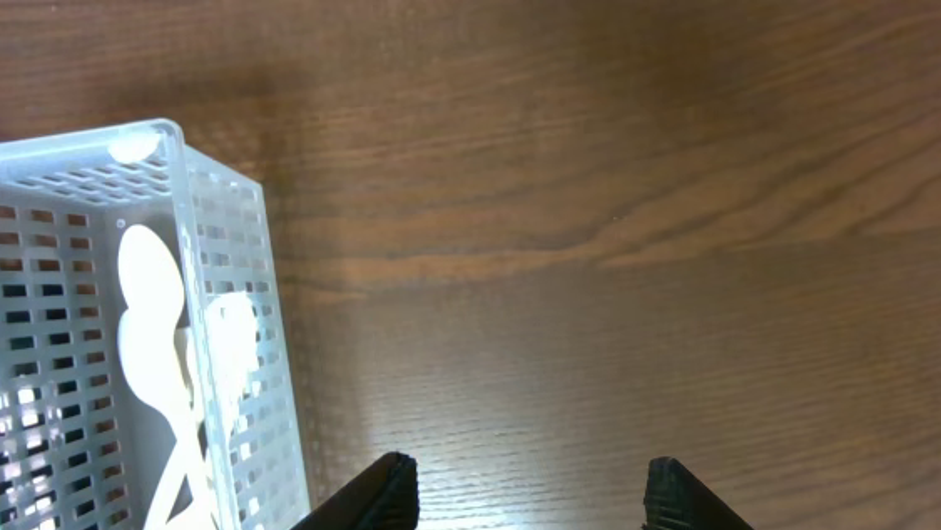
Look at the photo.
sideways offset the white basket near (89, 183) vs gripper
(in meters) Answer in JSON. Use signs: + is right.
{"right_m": -0.23}

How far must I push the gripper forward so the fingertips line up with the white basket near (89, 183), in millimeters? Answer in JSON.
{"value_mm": 204}

